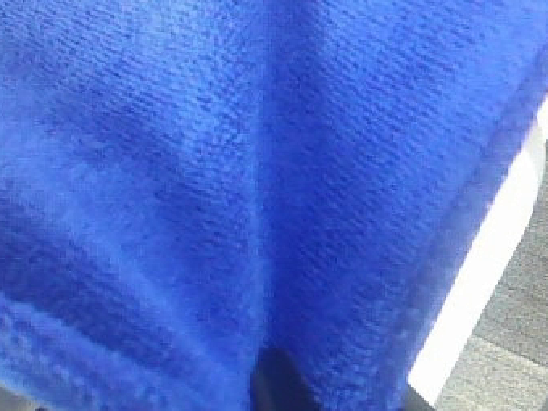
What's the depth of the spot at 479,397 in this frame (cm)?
103.8 centimeters
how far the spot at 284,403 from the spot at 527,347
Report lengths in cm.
91.8 centimeters
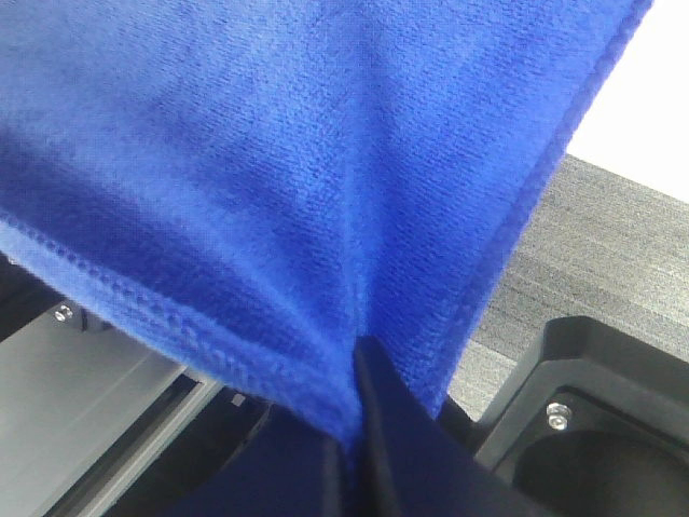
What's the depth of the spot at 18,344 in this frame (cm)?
34.9 centimeters
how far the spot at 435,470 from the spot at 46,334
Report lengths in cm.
35.7 centimeters
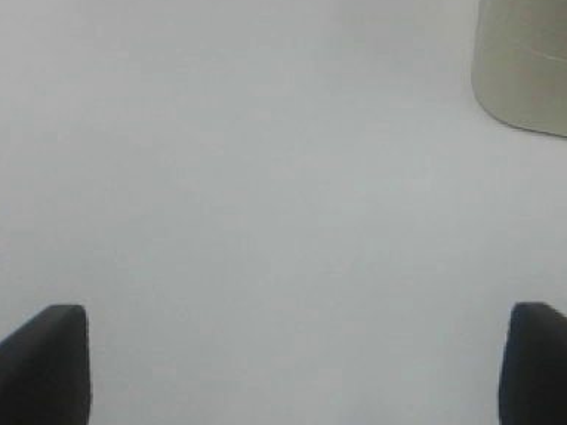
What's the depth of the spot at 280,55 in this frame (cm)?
40.7 centimeters
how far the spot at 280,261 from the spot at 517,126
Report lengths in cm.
14.5 centimeters
